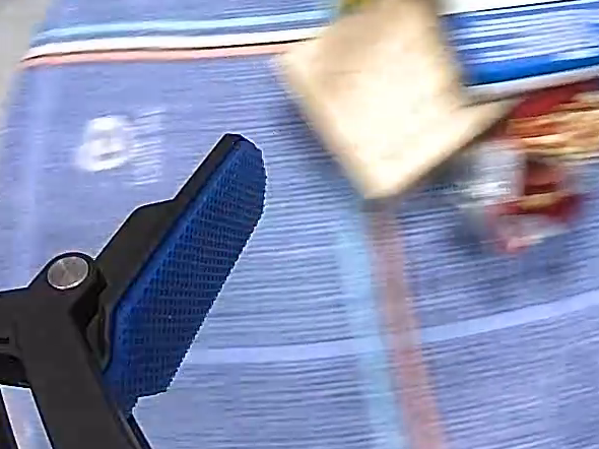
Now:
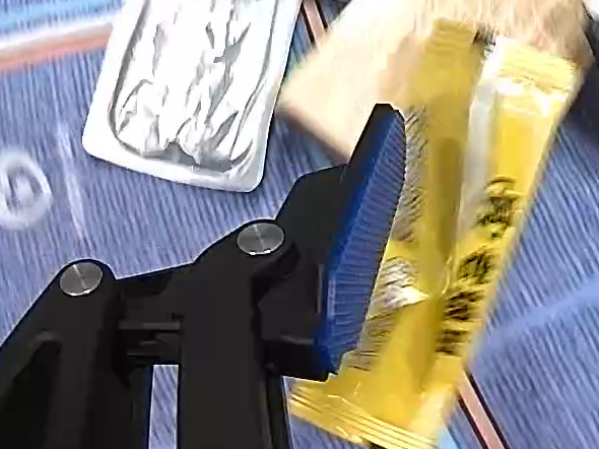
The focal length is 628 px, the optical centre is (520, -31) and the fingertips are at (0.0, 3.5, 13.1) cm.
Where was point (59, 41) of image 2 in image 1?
[163, 48]
